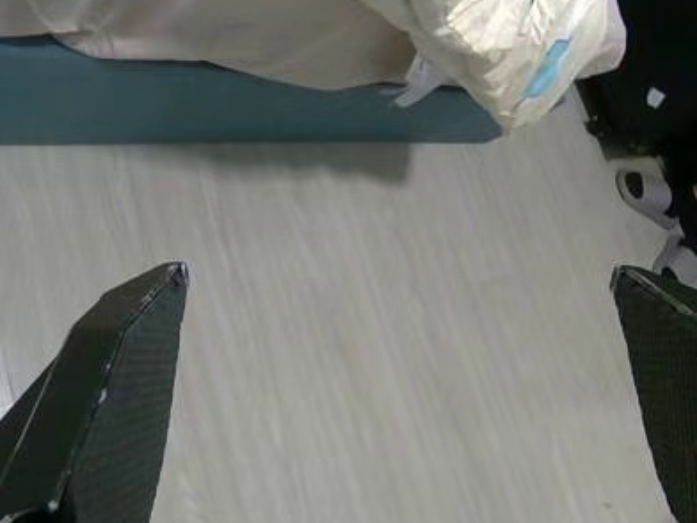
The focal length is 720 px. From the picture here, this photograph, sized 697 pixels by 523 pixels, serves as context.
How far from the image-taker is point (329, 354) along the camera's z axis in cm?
106.6

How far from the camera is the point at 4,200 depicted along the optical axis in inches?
31.07

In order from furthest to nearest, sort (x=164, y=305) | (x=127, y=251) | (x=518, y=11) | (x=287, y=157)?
1. (x=287, y=157)
2. (x=127, y=251)
3. (x=518, y=11)
4. (x=164, y=305)

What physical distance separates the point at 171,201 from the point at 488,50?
45.6 centimetres

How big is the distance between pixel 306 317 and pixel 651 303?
0.961 meters

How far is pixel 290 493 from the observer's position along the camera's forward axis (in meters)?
0.948

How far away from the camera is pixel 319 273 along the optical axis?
1099 mm

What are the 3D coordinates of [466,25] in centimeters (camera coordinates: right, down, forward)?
(12.6, -24.8, 72.4)

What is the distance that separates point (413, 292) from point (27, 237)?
2.141 feet

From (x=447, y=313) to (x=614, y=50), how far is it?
0.529 m

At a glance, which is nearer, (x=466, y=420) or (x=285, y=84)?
(x=285, y=84)

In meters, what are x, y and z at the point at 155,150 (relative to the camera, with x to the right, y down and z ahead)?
(-0.258, -0.149, 0.939)

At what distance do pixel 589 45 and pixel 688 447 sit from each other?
0.964m

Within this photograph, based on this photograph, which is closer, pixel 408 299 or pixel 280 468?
pixel 280 468

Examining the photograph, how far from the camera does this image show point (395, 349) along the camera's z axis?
1165 millimetres

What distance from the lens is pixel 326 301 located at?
1.092m

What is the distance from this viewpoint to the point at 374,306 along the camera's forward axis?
3.799ft

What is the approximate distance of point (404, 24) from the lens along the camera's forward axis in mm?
697

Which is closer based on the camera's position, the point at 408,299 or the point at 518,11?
the point at 518,11

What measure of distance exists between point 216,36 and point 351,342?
0.558 meters

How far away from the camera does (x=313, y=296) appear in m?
1.078

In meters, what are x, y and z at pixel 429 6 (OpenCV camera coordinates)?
(0.080, -0.247, 0.663)

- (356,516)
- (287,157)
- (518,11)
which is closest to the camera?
(518,11)
